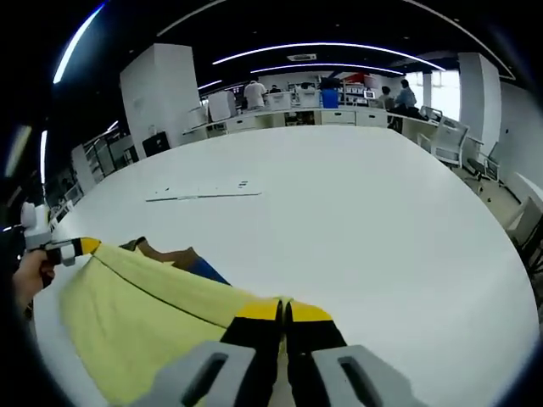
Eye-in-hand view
depth at the point at (226, 193): 286 millimetres
distance camera to the point at (270, 76): 4564 millimetres
measured depth of the point at (386, 211): 198 millimetres
depth at the point at (172, 342): 94 millimetres
the point at (216, 278) depth estimate: 155 millimetres
nearer to lens (the point at (196, 319) / the point at (333, 171)): the point at (196, 319)
the point at (270, 76)–the point at (333, 171) distance: 6224 millimetres
